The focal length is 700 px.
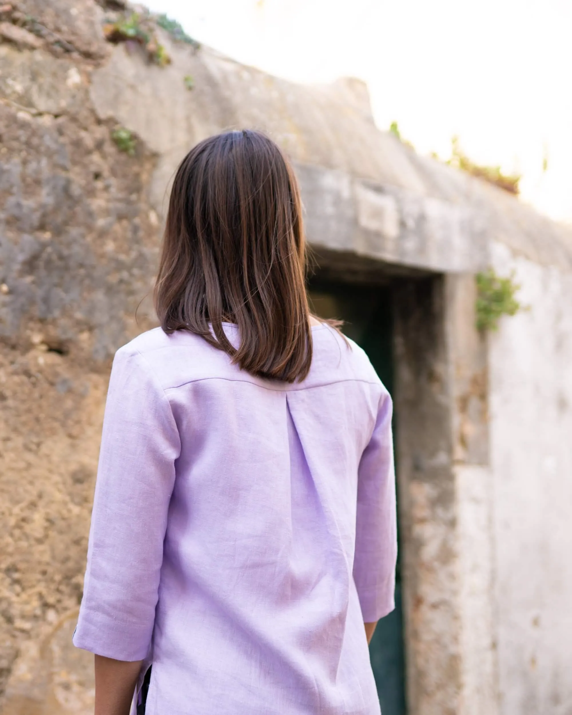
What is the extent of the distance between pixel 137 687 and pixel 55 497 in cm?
88

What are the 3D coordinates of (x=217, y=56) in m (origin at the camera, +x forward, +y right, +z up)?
(2.57, -0.25, 1.10)

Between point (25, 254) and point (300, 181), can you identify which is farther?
point (300, 181)

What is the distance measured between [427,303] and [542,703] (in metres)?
2.06

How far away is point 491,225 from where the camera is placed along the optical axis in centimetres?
356

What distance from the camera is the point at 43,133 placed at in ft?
6.18

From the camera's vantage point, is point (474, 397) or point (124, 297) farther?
point (474, 397)

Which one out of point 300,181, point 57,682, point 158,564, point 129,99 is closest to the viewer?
point 158,564

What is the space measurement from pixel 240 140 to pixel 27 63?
107 cm

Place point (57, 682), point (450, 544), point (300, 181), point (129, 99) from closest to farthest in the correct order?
point (57, 682), point (129, 99), point (300, 181), point (450, 544)

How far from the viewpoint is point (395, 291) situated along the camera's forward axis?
336cm

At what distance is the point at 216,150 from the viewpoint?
1.11 m

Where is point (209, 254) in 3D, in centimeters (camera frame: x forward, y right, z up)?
(109, -12, 16)

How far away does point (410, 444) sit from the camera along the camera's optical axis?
3.25m

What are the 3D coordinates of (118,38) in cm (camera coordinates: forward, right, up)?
(211, -50, 96)

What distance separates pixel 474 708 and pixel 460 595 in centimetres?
48

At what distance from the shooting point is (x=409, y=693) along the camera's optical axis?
3154 mm

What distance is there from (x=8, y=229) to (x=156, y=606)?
1157mm

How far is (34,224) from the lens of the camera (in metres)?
1.84

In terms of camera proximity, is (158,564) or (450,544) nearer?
(158,564)

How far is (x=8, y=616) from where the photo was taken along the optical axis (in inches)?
67.3

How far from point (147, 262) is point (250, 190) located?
1.06m

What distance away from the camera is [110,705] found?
40.1 inches
